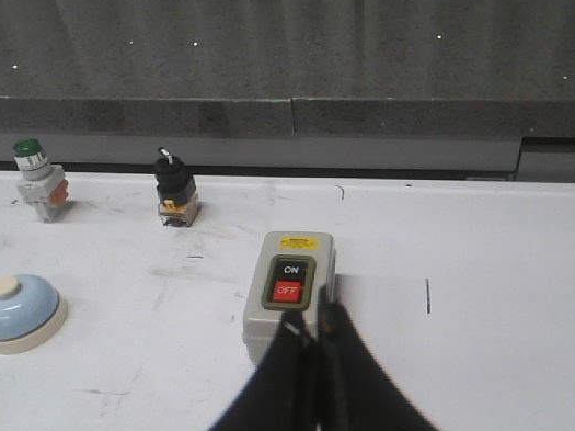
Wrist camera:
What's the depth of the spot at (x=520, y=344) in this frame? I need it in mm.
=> 375 mm.
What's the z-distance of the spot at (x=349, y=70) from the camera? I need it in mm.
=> 549 mm.
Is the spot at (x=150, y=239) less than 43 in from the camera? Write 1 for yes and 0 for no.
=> 1
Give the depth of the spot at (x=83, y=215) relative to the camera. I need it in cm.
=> 55.1 cm.
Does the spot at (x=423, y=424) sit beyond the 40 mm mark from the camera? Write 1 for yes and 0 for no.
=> 1
